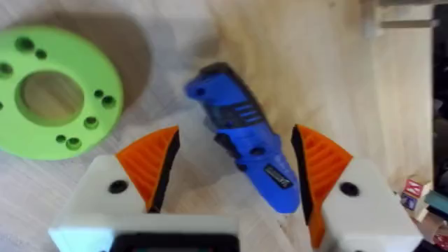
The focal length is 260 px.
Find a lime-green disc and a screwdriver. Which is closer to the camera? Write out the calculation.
Lime-green disc: at (52, 99), depth ≈ 18.4 cm
Screwdriver: at (244, 135), depth ≈ 23.0 cm
Comparison: 18.4 < 23.0
Closer: lime-green disc
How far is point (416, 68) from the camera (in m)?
0.410
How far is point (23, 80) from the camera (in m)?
0.163
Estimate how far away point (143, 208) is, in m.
0.107
